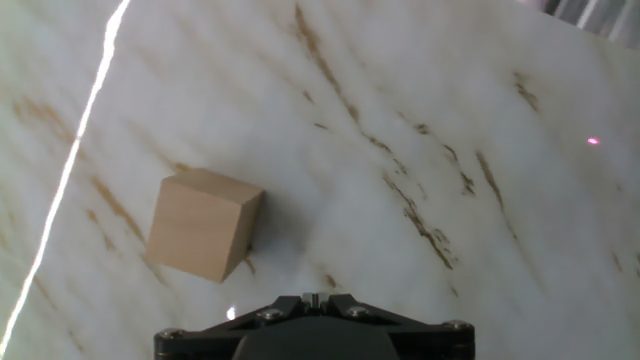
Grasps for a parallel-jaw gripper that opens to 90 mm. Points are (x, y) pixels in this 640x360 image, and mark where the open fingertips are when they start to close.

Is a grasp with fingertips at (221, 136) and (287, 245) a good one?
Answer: No

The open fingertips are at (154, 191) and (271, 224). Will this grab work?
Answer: Yes

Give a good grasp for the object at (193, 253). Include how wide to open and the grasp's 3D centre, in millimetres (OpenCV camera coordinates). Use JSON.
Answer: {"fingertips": [[174, 168], [243, 272]], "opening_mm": 90, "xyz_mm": [-82, 32, 326]}

